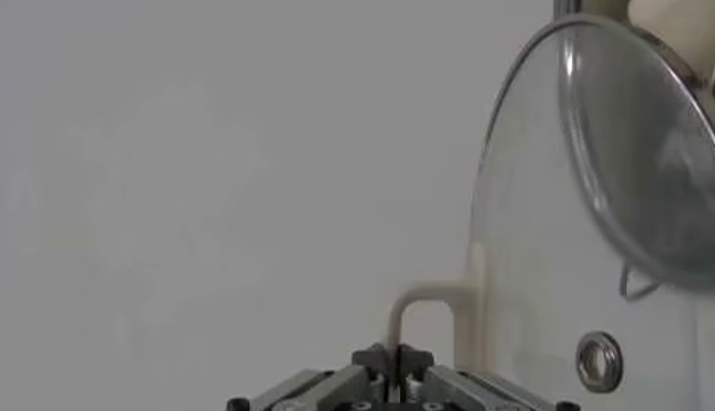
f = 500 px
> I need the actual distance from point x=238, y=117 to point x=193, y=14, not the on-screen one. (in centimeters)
12.1 centimeters.
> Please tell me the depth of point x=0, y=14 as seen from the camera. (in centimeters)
56.0 centimeters.
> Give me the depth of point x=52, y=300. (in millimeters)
550 millimeters.
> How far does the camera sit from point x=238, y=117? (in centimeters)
54.5 centimeters.
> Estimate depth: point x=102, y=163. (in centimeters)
55.1 centimeters.
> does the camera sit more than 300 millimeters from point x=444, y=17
Yes.
